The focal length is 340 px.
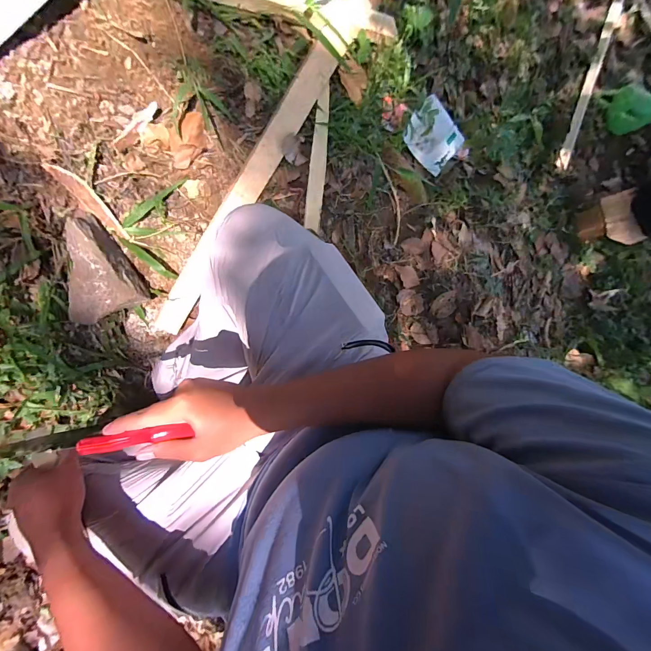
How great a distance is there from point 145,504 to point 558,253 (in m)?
1.526

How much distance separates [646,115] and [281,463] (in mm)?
1871

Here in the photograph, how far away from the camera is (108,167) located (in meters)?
0.590

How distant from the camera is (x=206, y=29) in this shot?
24.06 inches

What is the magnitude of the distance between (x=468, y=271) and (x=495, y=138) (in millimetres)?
464

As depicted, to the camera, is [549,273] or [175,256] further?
[549,273]

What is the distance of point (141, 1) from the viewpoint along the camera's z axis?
549mm

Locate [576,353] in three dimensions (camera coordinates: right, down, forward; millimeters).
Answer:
(849, 95, 1149)

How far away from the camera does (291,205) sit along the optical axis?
73.0 cm

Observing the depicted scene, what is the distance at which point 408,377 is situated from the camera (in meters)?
0.379

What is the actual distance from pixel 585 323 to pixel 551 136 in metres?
0.734

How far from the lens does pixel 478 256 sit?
1.056 meters

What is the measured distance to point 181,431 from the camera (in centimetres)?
36.7

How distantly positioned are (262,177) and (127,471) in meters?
0.568

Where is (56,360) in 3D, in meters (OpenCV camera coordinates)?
(-0.511, 0.066, 0.644)

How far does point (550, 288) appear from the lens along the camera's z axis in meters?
1.256

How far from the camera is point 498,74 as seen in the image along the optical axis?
47.83 inches

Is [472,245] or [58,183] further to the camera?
[472,245]

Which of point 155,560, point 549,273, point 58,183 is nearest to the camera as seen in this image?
point 155,560

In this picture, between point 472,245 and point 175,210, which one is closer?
point 175,210

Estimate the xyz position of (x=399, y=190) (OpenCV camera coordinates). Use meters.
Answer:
(0.195, -0.358, 0.901)

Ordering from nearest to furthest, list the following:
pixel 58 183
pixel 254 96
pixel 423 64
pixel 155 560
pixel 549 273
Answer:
pixel 155 560 → pixel 58 183 → pixel 254 96 → pixel 423 64 → pixel 549 273

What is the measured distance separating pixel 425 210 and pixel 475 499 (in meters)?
0.917
